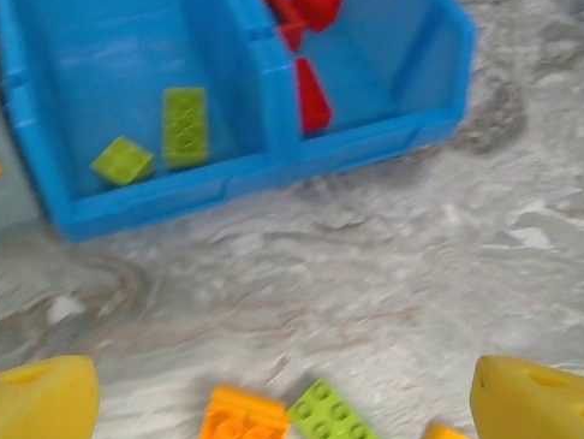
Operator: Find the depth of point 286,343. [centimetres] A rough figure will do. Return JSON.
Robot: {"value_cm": 33}
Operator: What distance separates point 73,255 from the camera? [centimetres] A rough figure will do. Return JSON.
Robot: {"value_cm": 33}
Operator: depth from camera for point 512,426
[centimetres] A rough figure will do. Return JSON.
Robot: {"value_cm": 8}
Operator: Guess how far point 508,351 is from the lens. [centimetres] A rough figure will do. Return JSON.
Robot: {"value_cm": 35}
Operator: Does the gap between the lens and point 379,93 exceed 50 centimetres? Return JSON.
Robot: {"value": false}
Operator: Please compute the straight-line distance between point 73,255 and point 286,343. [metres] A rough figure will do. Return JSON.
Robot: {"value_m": 0.16}
